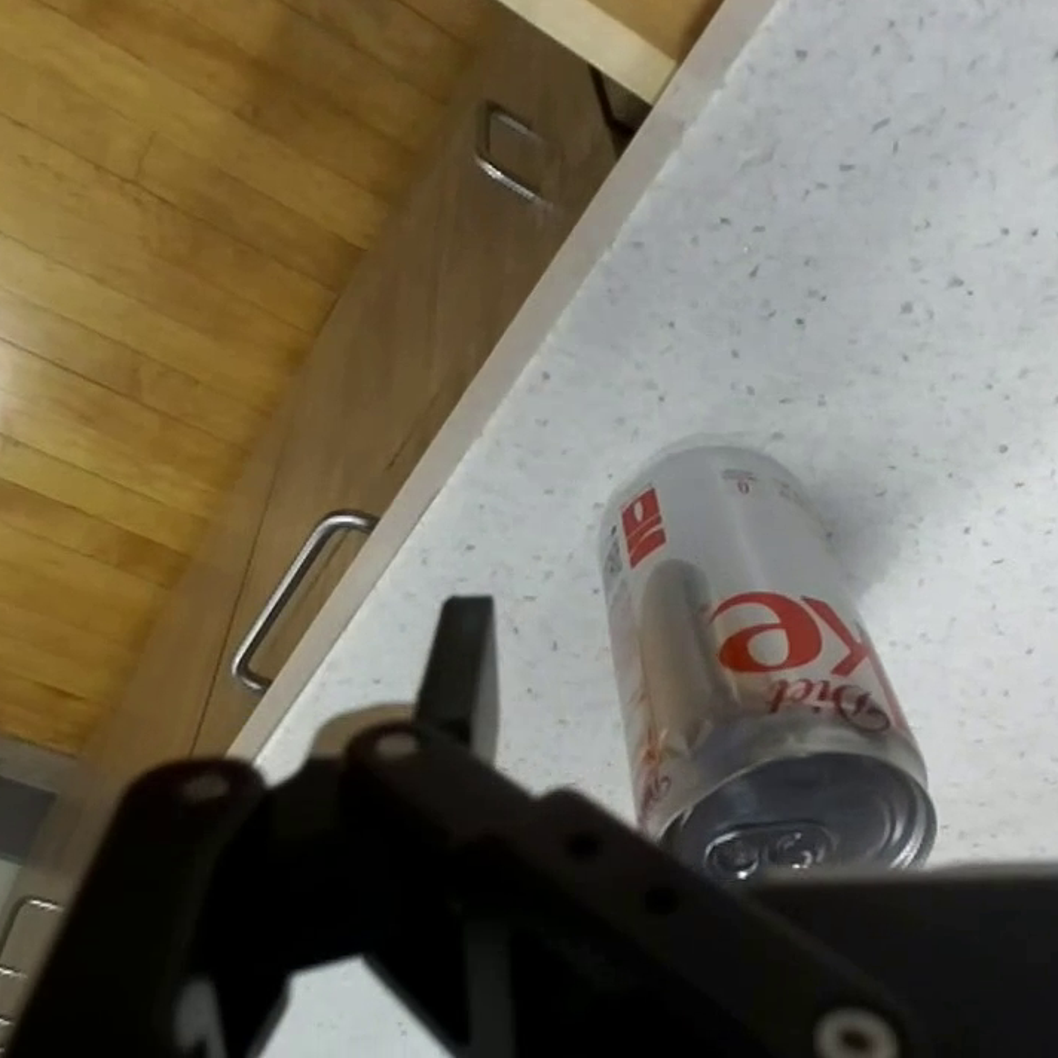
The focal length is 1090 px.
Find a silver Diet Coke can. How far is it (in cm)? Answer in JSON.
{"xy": [776, 763], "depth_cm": 19.2}
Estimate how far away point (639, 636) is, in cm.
23.5
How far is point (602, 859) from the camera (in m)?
0.09
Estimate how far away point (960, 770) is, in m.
0.35
